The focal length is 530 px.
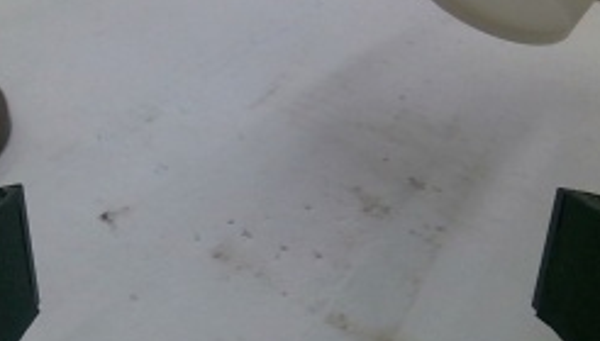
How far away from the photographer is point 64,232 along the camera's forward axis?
0.200m

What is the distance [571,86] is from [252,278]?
0.933ft

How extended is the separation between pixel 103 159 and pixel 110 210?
3.6cm

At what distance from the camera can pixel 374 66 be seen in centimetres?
35.7

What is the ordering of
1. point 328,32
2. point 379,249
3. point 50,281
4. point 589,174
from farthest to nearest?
point 328,32 > point 589,174 > point 379,249 > point 50,281

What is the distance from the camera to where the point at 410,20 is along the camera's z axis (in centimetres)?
43.0

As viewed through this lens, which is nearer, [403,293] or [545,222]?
[403,293]

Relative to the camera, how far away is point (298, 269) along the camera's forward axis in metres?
0.206

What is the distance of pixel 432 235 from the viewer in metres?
0.235

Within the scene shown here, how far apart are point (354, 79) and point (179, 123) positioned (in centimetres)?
12.1

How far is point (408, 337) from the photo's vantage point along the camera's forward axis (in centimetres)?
19.0

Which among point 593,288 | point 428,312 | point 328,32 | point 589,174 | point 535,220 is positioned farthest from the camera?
point 328,32

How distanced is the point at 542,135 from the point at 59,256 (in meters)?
0.267

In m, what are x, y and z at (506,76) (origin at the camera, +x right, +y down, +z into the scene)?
(0.136, -0.062, 0.375)

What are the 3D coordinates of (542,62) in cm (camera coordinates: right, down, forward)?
(17.1, -7.7, 40.4)

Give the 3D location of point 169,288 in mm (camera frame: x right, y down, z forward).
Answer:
(-48, 43, 187)

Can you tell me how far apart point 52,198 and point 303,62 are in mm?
190

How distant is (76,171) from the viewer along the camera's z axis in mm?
228

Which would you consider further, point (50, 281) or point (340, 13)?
point (340, 13)

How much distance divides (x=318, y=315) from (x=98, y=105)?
165 mm

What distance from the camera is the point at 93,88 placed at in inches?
11.19

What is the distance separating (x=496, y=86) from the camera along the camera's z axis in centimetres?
36.2

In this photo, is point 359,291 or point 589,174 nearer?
point 359,291
